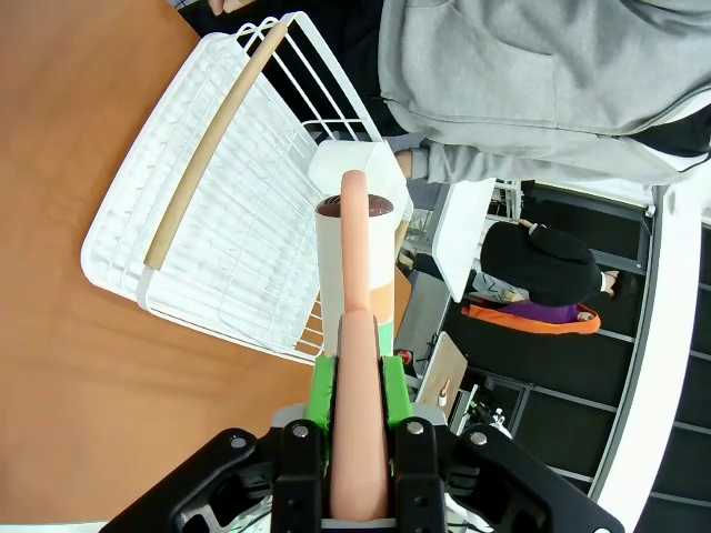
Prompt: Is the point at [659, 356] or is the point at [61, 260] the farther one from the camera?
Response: the point at [659, 356]

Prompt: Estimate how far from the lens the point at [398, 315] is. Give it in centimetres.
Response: 112 cm

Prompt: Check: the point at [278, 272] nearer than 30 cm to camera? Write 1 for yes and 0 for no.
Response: 0

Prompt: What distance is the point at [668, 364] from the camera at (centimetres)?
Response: 342 cm

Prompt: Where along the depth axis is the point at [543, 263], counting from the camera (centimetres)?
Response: 206 cm

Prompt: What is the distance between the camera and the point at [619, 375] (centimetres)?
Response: 375 cm

